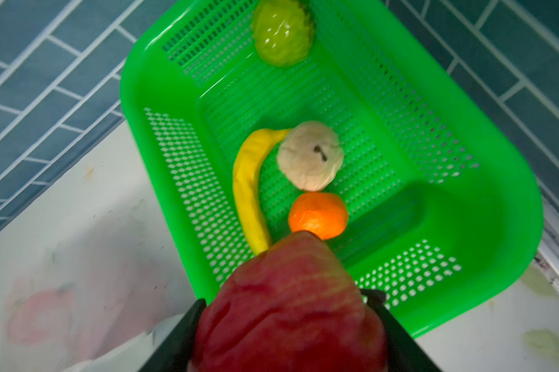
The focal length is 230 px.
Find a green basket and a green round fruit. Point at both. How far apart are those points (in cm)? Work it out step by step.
Green basket: pixel (434, 185), depth ≈ 23.6 cm
Green round fruit: pixel (281, 23), depth ≈ 25.2 cm
Gap in the image plane ≈ 22.9 cm
Depth gap = 25.2 - 23.6 = 1.6 cm
Distance = √(gap in the image plane² + depth gap²) = √(22.9² + 1.6²) = 23.0 cm
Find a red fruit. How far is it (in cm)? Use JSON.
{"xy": [288, 317], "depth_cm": 7.1}
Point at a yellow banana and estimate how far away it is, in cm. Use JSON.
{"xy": [256, 147], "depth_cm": 27.9}
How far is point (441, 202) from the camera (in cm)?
23.4
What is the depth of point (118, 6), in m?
0.29
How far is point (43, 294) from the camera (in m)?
0.40
